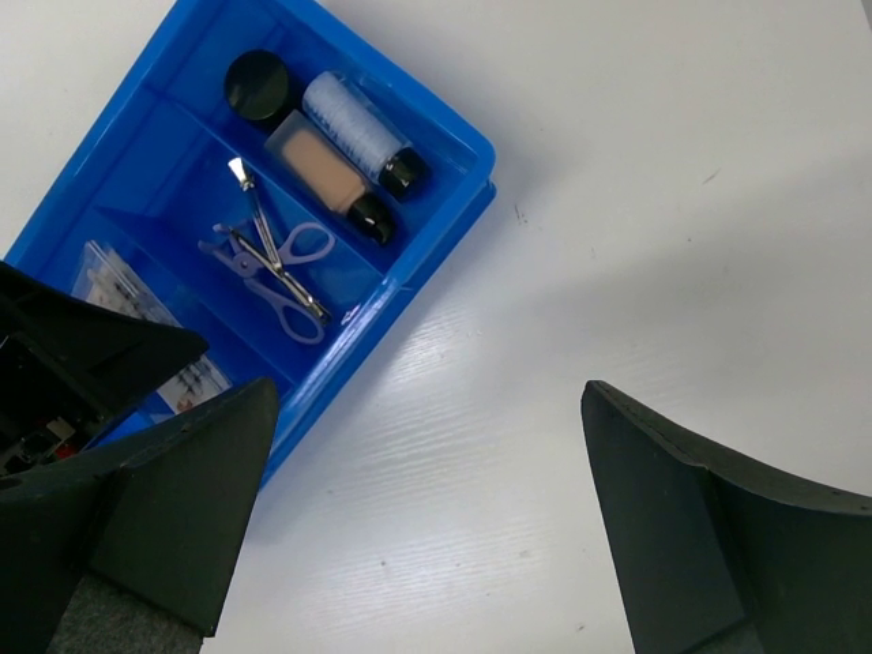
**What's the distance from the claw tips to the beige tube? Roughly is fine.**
around 23 cm

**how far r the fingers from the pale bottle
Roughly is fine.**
around 23 cm

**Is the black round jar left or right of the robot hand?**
left

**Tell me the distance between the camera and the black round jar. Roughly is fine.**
around 34 cm

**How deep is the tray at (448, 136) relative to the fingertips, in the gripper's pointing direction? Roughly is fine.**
around 17 cm

